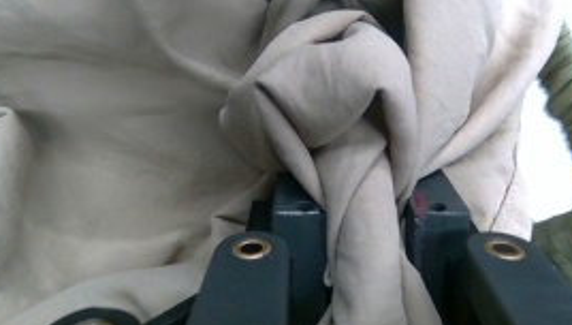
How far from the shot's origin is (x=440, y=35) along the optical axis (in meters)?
0.085

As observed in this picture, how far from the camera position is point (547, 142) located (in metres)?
0.236

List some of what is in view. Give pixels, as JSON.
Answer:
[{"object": "beige cloth", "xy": [120, 107]}]

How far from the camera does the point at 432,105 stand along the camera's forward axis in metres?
0.086

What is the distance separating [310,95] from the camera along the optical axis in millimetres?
83
